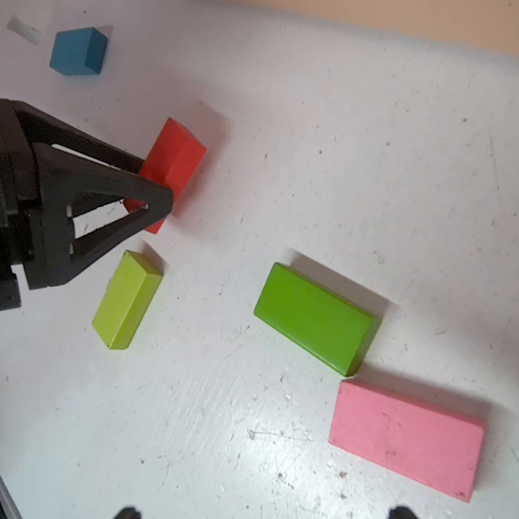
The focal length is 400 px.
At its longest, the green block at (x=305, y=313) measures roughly 0.06 m.
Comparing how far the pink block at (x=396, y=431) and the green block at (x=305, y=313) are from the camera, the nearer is the pink block.
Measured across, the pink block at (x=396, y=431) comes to 0.03 m.
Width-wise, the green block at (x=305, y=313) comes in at 0.03 m.
